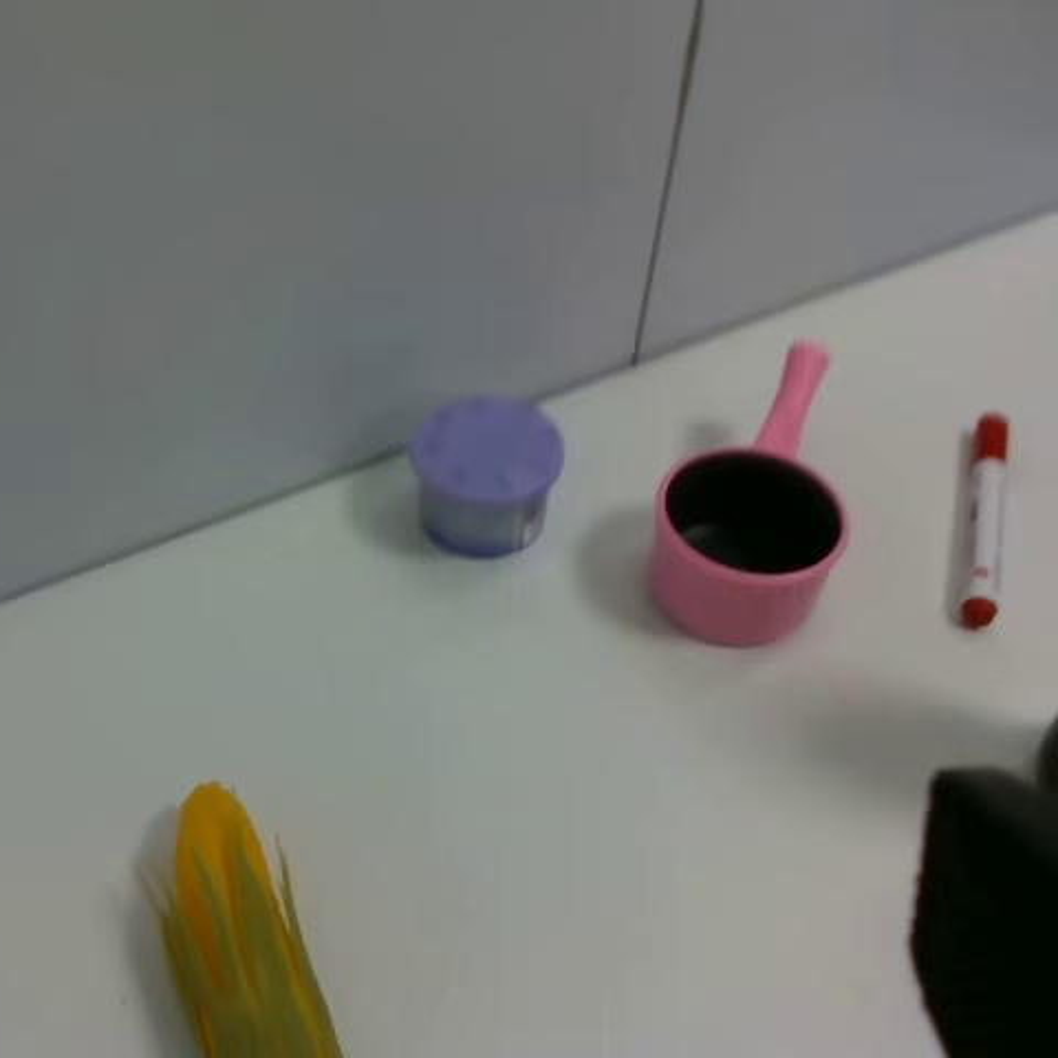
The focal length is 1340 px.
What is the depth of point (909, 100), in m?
0.75
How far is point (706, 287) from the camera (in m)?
0.77
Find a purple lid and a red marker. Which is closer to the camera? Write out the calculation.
Purple lid: at (488, 450), depth ≈ 65.3 cm
Red marker: at (992, 435), depth ≈ 72.1 cm
Compare the depths: 65.3 < 72.1
Closer to the camera: purple lid
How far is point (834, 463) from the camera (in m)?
0.72
